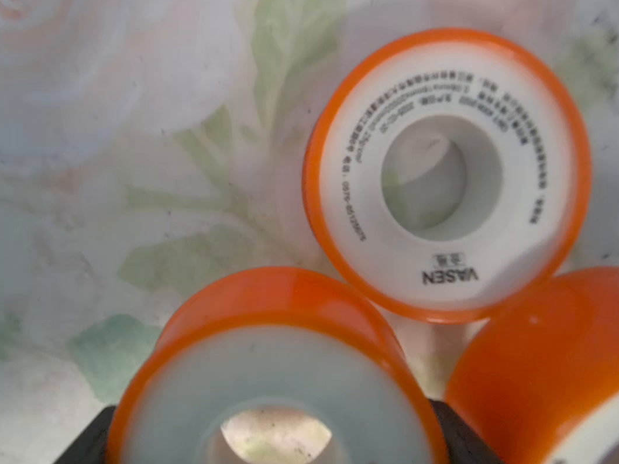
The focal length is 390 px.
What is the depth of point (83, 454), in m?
0.075
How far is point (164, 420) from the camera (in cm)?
7.1
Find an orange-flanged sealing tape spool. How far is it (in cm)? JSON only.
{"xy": [602, 384], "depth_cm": 7.8}
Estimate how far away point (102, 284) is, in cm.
13.1
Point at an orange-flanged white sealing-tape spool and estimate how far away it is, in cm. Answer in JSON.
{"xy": [454, 81], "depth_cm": 10.4}
